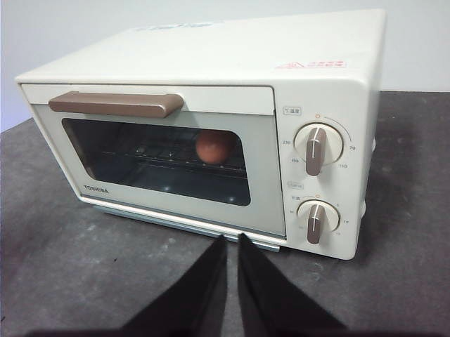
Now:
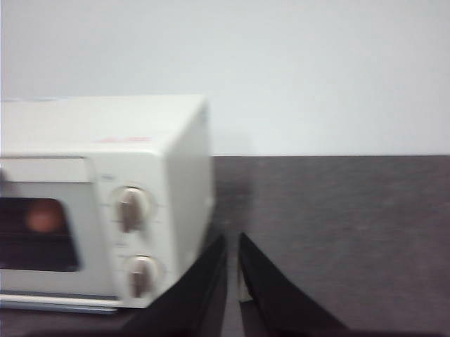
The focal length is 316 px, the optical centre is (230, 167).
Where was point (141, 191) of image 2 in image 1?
[332, 128]
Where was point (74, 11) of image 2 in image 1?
out of view
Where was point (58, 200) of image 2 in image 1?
[235, 133]
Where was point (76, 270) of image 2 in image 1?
[244, 205]
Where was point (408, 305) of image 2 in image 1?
out of view
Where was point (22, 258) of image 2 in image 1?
[194, 187]
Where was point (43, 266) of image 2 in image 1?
[213, 197]
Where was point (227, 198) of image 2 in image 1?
[384, 141]
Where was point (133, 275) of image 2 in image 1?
[311, 220]
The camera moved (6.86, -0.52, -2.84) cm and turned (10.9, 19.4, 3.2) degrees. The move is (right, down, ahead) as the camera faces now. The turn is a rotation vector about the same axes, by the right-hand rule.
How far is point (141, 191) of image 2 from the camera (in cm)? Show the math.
In image 1: (332, 128)
Lens distortion: small
Without the rotation = (332, 128) rotated by (-10.9, -19.4, -3.2) degrees = (221, 187)
Disparity in x = 221 - 141 = 80 px
Pixels from centre = 221 - 230 = -9 px
Depth = (focal length * move right - pixels from centre * move ahead) / disparity = (316 * 6.86 - (-9) * (-2.84)) / 80 = (2167.76 - 25.56) / 80 = 2142.2 / 80 = 26.8 cm
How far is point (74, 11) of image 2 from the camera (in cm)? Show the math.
In image 1: out of view, so can't triangulate
Depth by eye ~ 65.1 cm
